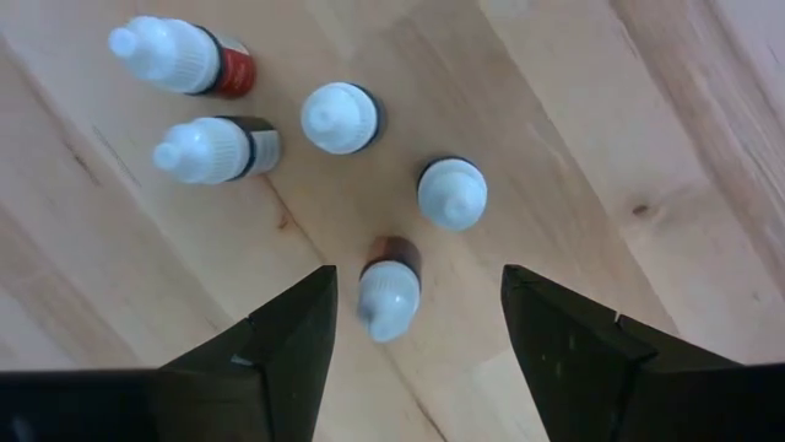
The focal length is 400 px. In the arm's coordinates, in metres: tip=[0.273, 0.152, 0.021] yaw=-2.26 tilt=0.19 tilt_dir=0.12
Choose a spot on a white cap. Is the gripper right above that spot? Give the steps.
White cap: pixel (454, 188)
Where the gripper would land: (429, 289)
Error right in the image ~ 0.006 m
Error up in the image ~ 0.029 m
Image right, in the arm's axes = (cos(yaw), sin(yaw)) = (cos(-2.26), sin(-2.26)) = (-0.636, -0.772)
Image up, in the arm's axes = (-sin(yaw), cos(yaw)) = (0.772, -0.636)
Move = error right * image right + error up * image up = 0.006 * (-0.636, -0.772) + 0.029 * (0.772, -0.636) = (0.019, -0.023) m
New position = tip + move = (0.273, 0.152) + (0.019, -0.023) = (0.292, 0.129) m
Length of the move = sqrt(0.019**2 + (-0.023)**2) = 0.030 m
Lined up (within 0.02 m)? 0.030 >= 0.02, so no
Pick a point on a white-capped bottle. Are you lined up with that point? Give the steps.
White-capped bottle: pixel (194, 62)
Where the gripper would land: (429, 289)
Error right in the image ~ -0.058 m
Error up in the image ~ 0.059 m
Image right, in the arm's axes = (cos(yaw), sin(yaw)) = (cos(-2.26), sin(-2.26)) = (-0.636, -0.772)
Image up, in the arm's axes = (-sin(yaw), cos(yaw)) = (0.772, -0.636)
Move = error right * image right + error up * image up = -0.058 * (-0.636, -0.772) + 0.059 * (0.772, -0.636) = (0.082, 0.007) m
New position = tip + move = (0.273, 0.152) + (0.082, 0.007) = (0.355, 0.159) m
Length of the move = sqrt(0.082**2 + 0.007**2) = 0.082 m
Lined up (within 0.02 m)? 0.082 >= 0.02, so no
